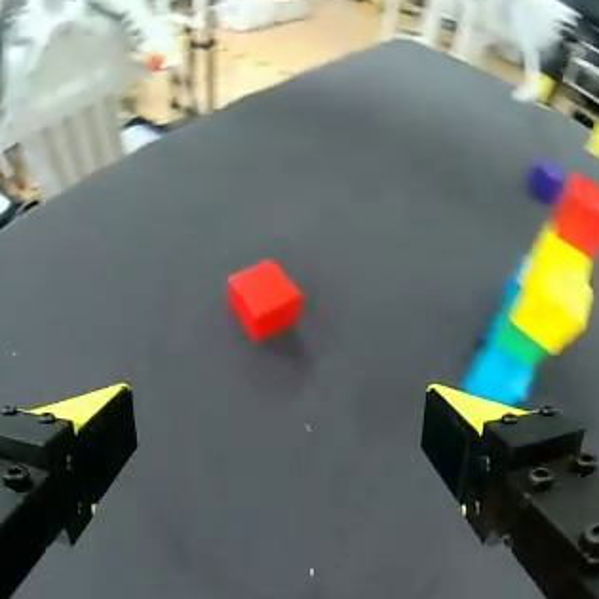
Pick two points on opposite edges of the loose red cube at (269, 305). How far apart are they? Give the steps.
True span ≈ 4.3 cm
Edges: (250, 267), (282, 331)
Span in pixels = sqrt((282 - 250)^2 + (331 - 267)^2) = 72 px
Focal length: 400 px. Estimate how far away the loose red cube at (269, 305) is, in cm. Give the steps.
Depth = focal length * true span / span in pixels = 400 * 4.3 / 72 = 23.9 cm
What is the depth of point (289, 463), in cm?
18.8
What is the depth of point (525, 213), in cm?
34.9
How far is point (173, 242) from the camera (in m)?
0.279
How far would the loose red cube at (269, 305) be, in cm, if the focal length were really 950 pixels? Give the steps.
Depth = focal length * true span / span in pixels = 950 * 4.3 / 72 = 56.7 cm
